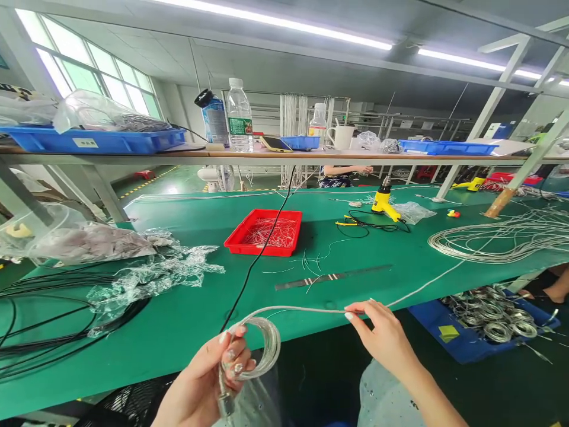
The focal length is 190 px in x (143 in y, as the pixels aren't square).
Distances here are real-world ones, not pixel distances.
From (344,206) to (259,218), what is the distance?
538 mm

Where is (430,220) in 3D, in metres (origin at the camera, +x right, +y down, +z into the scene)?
(0.820, 0.053, 0.989)

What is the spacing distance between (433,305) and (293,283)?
3.322ft

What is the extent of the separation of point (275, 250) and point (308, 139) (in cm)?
51.6

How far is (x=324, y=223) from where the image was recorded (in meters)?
0.94

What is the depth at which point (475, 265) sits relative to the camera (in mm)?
606

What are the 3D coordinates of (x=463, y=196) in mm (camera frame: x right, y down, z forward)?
(1638, -206, 1573)

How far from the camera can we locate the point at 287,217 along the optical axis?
98.8 cm

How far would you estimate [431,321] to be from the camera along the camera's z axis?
39.93 inches

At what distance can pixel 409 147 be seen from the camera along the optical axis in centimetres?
87.6

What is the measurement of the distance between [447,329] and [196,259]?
1310 millimetres

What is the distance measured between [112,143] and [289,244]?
2.013 feet

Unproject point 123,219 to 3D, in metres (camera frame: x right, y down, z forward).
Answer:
(-0.721, 0.033, 0.949)

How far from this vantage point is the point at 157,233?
84.4cm

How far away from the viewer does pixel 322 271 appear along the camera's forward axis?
616 millimetres

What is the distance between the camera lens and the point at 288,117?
223.8 cm

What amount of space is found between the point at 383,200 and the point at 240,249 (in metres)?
0.84

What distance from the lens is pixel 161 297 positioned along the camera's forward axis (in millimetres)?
537
